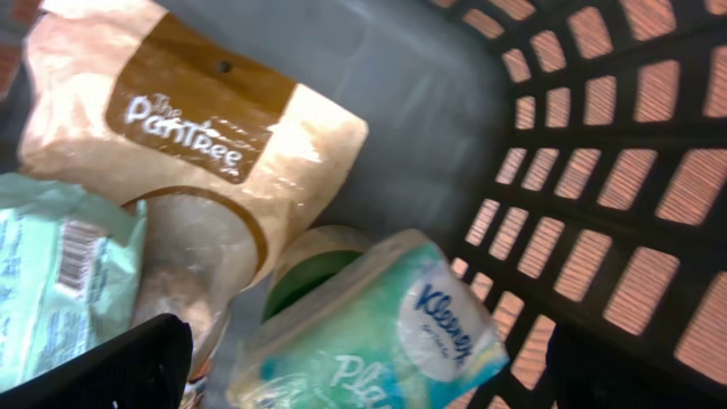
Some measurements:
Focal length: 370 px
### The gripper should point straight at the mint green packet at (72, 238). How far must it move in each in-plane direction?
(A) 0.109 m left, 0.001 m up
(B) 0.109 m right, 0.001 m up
A

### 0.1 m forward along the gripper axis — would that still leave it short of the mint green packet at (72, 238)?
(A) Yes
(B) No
B

